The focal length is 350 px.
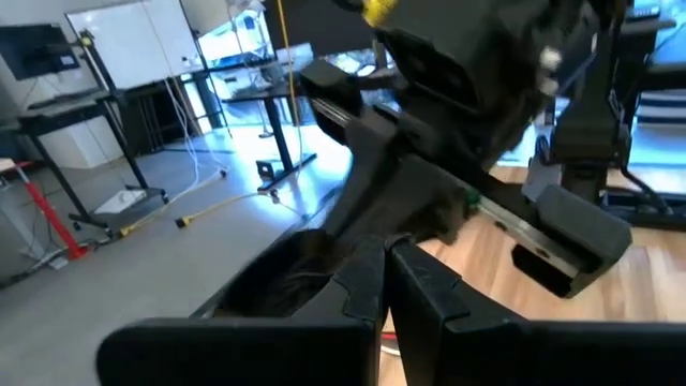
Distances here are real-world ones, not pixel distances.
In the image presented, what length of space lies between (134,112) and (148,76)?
0.55 metres

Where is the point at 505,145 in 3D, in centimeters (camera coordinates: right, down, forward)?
(7.8, -2.5, 16.8)

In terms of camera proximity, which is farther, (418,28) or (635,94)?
(635,94)

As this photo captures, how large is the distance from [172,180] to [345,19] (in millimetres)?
2335

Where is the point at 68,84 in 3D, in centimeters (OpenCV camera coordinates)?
(-216.4, -87.2, 266.7)

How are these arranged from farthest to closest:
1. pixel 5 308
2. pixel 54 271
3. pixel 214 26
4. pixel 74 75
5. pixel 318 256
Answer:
pixel 214 26, pixel 74 75, pixel 54 271, pixel 5 308, pixel 318 256

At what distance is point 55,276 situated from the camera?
233.2 cm

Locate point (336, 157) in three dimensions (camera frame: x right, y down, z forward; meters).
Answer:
(-0.095, -0.373, 3.309)

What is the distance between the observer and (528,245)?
0.15m

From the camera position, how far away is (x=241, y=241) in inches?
89.00

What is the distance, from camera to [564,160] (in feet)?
1.58

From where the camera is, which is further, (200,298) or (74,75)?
(74,75)

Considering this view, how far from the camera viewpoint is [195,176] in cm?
349.9

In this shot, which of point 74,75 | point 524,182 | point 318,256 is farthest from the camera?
point 74,75

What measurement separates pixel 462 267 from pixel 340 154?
2.93m

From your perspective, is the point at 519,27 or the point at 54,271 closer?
the point at 519,27

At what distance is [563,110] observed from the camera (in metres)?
0.46

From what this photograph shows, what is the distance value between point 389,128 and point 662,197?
20.42 inches

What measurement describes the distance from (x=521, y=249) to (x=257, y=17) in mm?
3899

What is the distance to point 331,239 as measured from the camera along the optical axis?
0.16 m

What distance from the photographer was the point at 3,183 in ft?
7.71

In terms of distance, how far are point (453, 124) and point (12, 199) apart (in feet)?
11.20

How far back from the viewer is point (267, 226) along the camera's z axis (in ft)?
7.80
